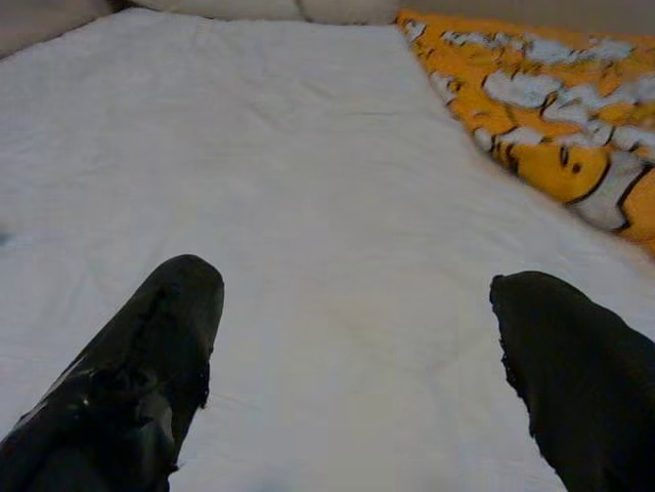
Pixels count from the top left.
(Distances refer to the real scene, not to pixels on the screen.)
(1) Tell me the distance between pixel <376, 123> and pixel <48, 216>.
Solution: ~41.2cm
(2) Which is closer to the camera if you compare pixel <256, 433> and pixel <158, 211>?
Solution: pixel <256, 433>
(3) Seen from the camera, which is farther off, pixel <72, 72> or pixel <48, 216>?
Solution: pixel <72, 72>
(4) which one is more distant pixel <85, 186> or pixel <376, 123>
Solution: pixel <376, 123>
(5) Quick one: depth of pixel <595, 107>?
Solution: ~65.5cm
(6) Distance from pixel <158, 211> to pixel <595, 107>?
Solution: ~66.8cm
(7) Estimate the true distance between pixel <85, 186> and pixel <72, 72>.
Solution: ~35.9cm
